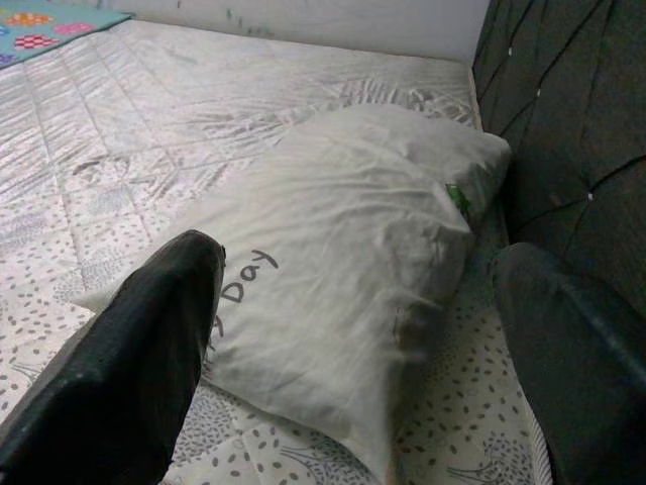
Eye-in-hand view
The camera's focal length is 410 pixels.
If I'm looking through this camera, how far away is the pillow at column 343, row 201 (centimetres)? Approximately 44.3 cm.
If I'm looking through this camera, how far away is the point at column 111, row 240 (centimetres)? Approximately 60.2 cm.
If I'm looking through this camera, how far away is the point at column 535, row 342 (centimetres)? Approximately 8.3 cm.
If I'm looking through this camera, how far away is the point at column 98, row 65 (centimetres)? Approximately 112.0 cm.
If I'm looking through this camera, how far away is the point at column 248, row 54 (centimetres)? Approximately 127.3 cm.
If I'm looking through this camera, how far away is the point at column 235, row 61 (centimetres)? Approximately 121.9 cm.
